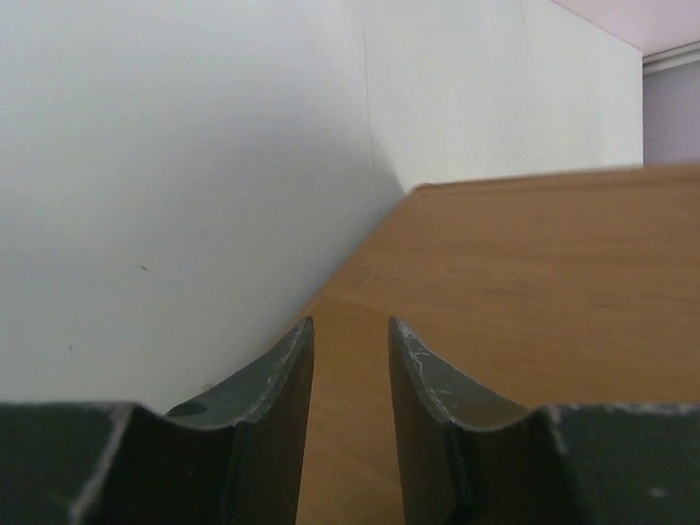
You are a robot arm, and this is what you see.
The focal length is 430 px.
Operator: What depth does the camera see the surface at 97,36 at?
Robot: The depth of the surface at 97,36 is 203 millimeters.
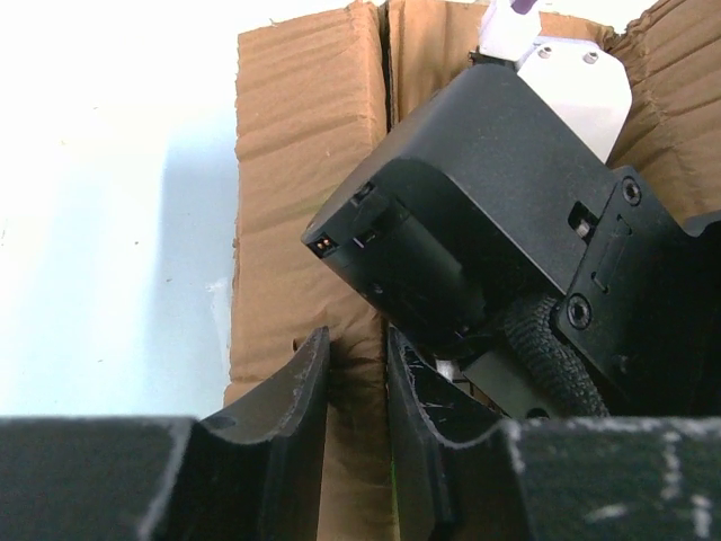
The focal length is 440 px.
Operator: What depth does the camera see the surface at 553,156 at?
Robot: The depth of the surface at 553,156 is 108 millimeters.
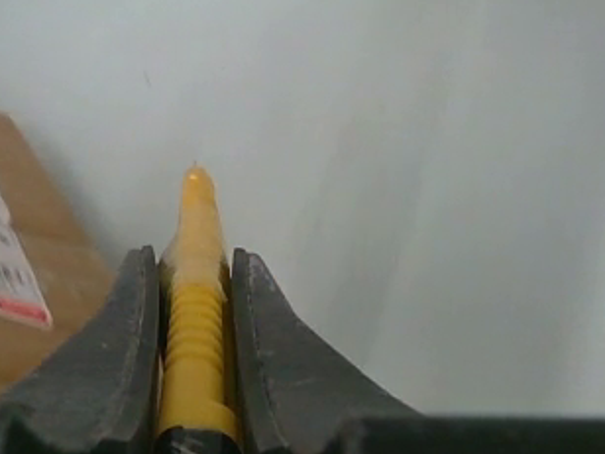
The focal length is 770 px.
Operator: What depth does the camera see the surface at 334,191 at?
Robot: The depth of the surface at 334,191 is 356 millimeters.
